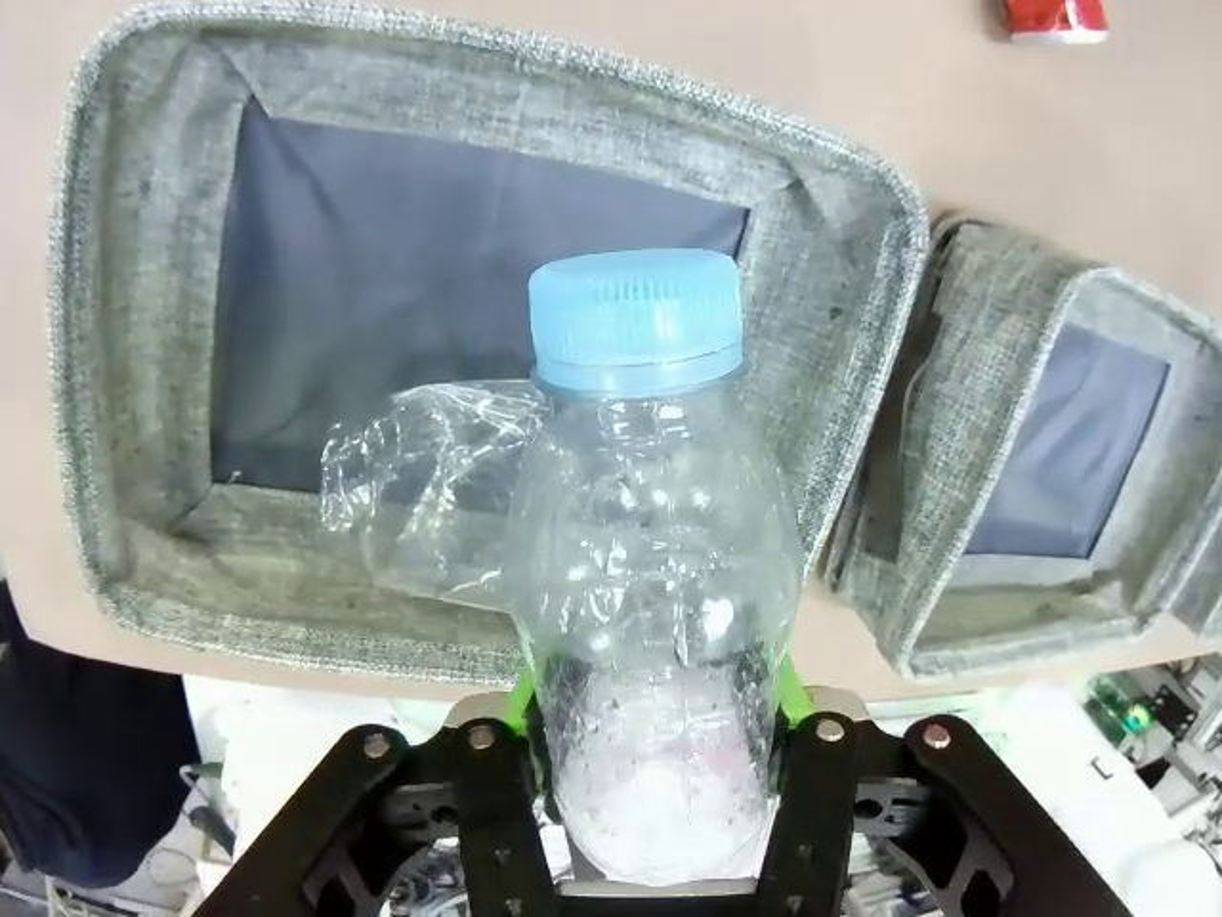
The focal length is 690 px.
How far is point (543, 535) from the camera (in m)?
0.105
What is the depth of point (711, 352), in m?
0.097
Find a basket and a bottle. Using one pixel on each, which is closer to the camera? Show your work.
Basket: pixel (115, 383), depth ≈ 21.8 cm
Bottle: pixel (650, 574), depth ≈ 10.0 cm
Depths: 10.0 < 21.8
Closer to the camera: bottle
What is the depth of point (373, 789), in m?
0.094
